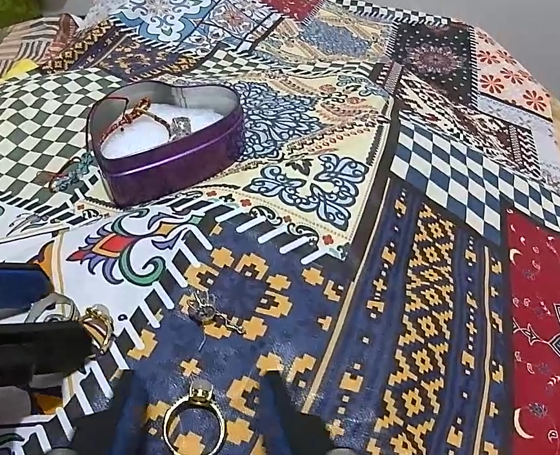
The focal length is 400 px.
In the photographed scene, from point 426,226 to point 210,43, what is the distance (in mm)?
394

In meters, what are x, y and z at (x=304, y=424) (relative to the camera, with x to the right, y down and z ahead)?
(0.008, 0.048, 0.091)

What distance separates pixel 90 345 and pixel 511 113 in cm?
58.7

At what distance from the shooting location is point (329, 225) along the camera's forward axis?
7.00 inches

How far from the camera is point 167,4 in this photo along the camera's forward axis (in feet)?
1.60

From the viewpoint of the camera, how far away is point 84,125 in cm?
27.5

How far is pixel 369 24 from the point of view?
2.115ft

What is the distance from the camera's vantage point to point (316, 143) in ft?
0.78

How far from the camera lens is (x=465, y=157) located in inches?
10.29

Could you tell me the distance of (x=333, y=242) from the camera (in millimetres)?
173

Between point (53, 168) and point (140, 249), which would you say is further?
point (53, 168)

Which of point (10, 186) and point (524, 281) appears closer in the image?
point (524, 281)

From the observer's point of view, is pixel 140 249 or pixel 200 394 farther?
pixel 140 249

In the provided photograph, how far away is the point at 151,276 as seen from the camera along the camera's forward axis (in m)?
0.15

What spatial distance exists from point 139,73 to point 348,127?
25.6 cm

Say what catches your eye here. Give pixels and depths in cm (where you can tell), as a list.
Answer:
- gold ring [193,427]
- bedspread [434,259]: 19.2 cm

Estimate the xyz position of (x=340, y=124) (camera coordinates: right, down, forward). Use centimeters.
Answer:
(4.3, -7.0, 26.2)

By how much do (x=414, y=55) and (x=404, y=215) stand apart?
50.6cm
